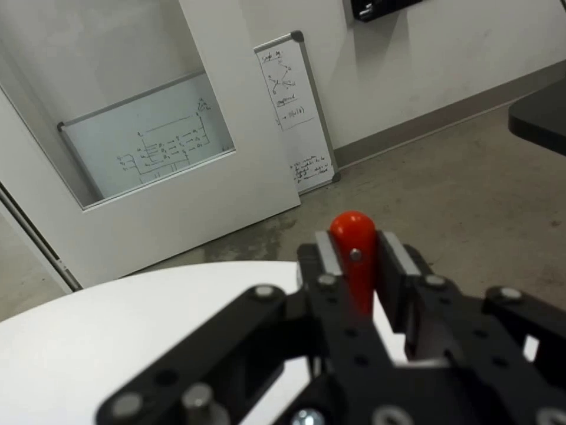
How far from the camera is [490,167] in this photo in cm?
165.7

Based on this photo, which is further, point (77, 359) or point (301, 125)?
point (301, 125)

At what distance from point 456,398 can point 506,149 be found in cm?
185.8

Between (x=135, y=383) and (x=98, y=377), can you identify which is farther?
(x=98, y=377)

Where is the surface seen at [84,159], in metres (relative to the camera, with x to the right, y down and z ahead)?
(-0.729, -0.196, 1.575)

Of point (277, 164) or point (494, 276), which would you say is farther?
point (277, 164)

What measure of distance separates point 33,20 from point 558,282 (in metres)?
1.700

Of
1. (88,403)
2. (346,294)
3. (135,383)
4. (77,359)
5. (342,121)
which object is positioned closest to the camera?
(135,383)

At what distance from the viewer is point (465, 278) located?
1.280 metres

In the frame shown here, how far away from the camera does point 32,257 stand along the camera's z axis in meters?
1.978

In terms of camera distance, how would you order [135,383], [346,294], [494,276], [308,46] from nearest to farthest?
[135,383] → [346,294] → [494,276] → [308,46]

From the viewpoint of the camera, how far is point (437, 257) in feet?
4.519

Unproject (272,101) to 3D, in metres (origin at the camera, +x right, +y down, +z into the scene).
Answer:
(-0.042, -0.420, 1.642)

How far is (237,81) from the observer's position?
144.6 cm

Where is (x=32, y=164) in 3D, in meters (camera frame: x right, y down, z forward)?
(-0.825, -0.158, 1.406)

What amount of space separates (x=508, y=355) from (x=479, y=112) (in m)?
2.103

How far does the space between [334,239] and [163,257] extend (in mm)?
1662

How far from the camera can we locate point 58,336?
1.373ft

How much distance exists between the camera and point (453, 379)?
0.302 feet

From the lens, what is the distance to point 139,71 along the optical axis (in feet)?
4.833

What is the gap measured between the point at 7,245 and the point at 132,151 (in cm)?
106.8

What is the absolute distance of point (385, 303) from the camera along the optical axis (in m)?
0.145

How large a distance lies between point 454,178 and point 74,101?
1.406 metres
